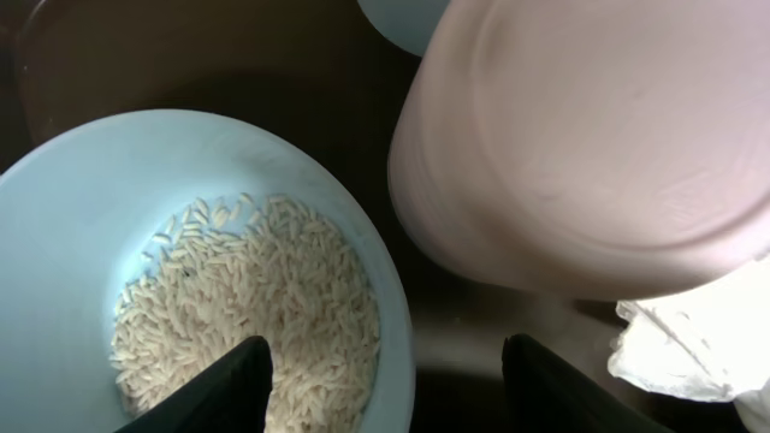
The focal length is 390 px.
Where does the light-blue bowl at <94, 190> sit, left or right, with respect to the gripper?
A: left
B: right
Answer: A: left
How much approach distance remains between the fingertips and the light-blue bowl at <94, 190>?
A: 4.8 cm
B: 1.8 cm
C: 2.9 cm
D: 7.7 cm
Answer: C: 2.9 cm
how far is the light-blue bowl at <94, 190> off the gripper line vertically in the hand cam
A: 3.1 cm down
B: 3.1 cm up
Answer: B: 3.1 cm up
